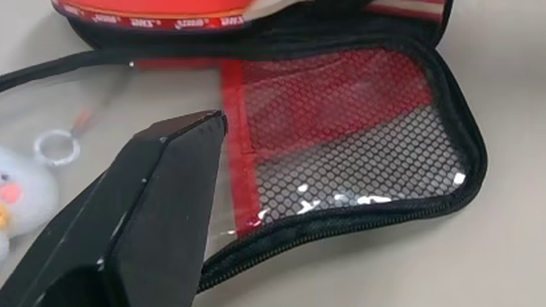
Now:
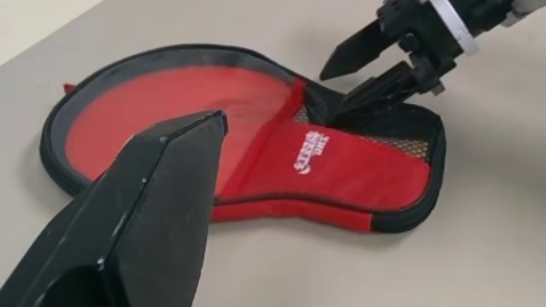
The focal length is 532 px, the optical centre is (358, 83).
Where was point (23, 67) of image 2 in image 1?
out of view
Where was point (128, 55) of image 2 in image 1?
out of view
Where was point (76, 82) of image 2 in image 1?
out of view
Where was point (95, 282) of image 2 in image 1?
on the gripper
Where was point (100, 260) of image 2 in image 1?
on the gripper
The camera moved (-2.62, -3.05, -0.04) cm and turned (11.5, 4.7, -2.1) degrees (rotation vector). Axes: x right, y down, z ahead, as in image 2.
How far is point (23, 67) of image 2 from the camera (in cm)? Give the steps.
Same point in image 1: out of view, so can't triangulate
Estimated depth ≈ 44.5 cm
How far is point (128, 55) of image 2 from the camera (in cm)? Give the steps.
Same point in image 1: out of view, so can't triangulate
Estimated depth ≈ 46.0 cm
